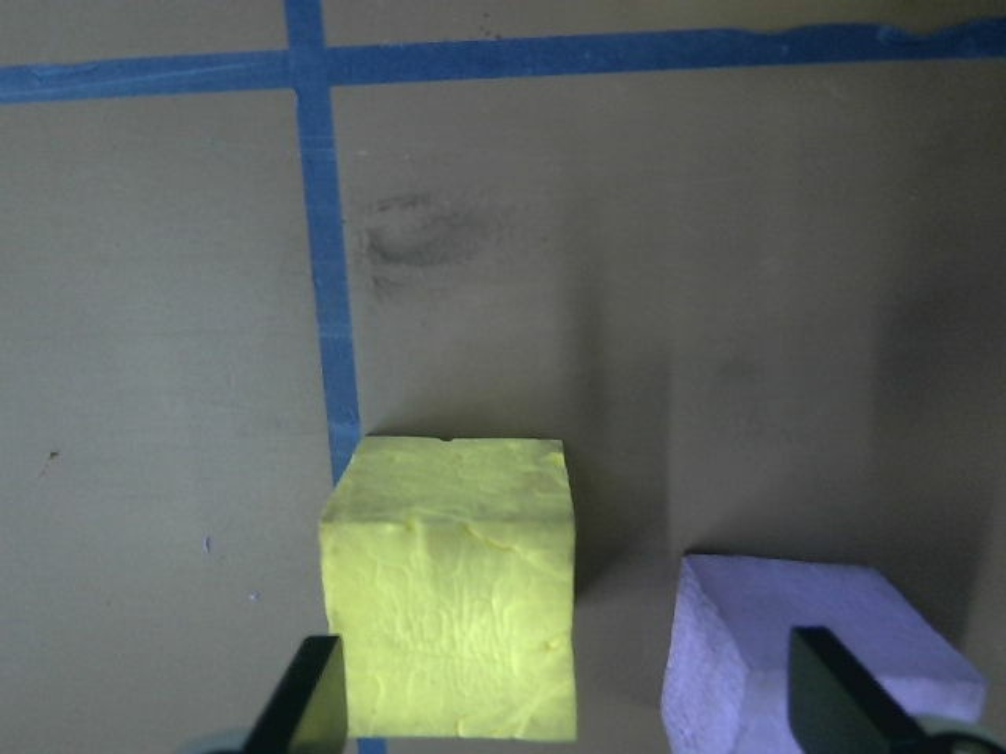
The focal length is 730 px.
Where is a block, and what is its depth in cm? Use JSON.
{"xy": [448, 534], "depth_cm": 16.5}
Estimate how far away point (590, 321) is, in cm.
21.3
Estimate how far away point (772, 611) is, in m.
0.20
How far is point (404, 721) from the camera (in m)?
0.18
